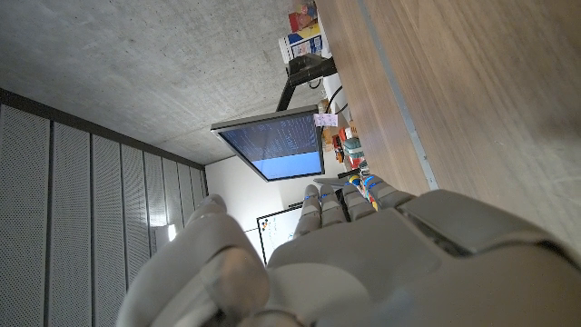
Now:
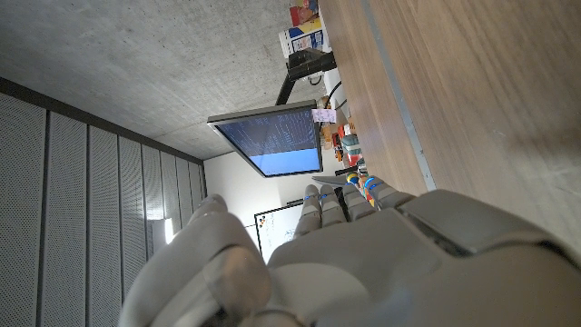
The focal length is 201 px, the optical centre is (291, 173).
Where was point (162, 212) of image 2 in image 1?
[165, 218]
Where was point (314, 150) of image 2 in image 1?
[316, 153]
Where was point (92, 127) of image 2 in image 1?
[95, 136]
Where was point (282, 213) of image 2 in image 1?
[285, 216]
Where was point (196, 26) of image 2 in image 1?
[197, 35]
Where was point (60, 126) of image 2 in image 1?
[63, 136]
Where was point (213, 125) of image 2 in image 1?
[217, 132]
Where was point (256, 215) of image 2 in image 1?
[258, 219]
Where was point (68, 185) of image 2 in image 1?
[72, 194]
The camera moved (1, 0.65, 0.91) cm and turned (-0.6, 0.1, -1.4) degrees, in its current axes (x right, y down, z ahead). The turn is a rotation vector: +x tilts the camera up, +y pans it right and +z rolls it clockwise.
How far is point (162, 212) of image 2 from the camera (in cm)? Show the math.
Same point in image 1: (165, 218)
Lens distortion: small
Corrected for the turn = (165, 218) rotated by (0.6, -0.1, 1.4) degrees = (164, 213)
Shift in x = 164 - 162 = 2 px, too small to triangulate
Depth ≈ 178.7 cm
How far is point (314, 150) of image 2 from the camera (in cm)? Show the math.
Same point in image 1: (316, 153)
Lens distortion: small
Corrected for the turn = (316, 153) rotated by (0.6, -0.1, 1.4) degrees = (316, 151)
Shift in x = 316 - 314 = 2 px, too small to triangulate
Depth ≈ 87.9 cm
